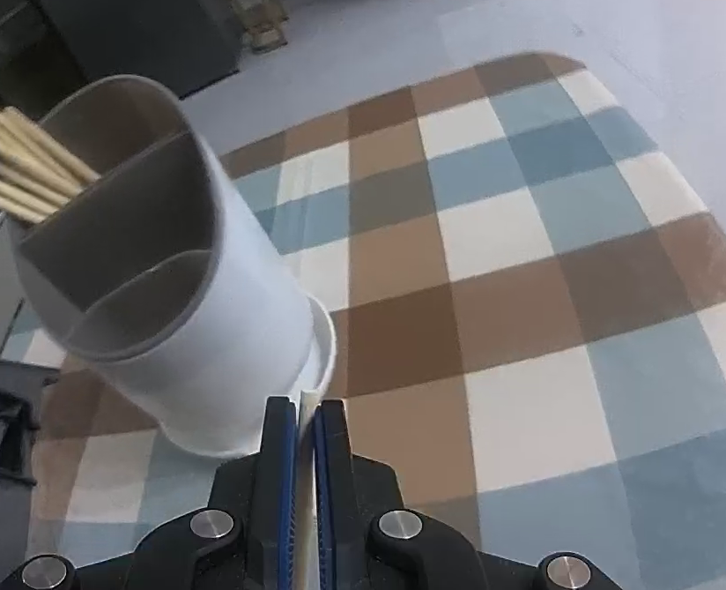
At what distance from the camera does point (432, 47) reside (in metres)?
1.34

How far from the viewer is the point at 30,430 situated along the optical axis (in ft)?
0.45

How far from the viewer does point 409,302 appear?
1.036 ft

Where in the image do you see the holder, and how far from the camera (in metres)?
[195,297], 0.207 metres

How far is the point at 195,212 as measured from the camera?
0.24 meters

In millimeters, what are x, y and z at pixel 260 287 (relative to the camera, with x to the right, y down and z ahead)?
(-46, -3, 239)

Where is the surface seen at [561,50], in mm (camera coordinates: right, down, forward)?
(479, -562, 1125)

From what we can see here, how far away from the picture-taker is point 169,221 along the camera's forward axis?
245 millimetres

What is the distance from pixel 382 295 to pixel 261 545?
0.26 meters

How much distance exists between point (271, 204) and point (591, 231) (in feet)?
0.83

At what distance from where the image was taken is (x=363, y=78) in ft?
4.45

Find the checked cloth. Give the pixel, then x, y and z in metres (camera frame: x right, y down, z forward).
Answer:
(557, 297), at (0.105, 0.002, 0.281)

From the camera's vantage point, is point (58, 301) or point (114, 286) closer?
point (58, 301)

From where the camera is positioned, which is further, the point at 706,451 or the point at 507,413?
the point at 507,413

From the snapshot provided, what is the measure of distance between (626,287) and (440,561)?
0.24 meters

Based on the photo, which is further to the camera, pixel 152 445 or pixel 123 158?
pixel 152 445

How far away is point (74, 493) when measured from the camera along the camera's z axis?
30.2 centimetres

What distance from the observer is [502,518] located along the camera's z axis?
21.6 centimetres

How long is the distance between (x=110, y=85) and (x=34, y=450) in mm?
276
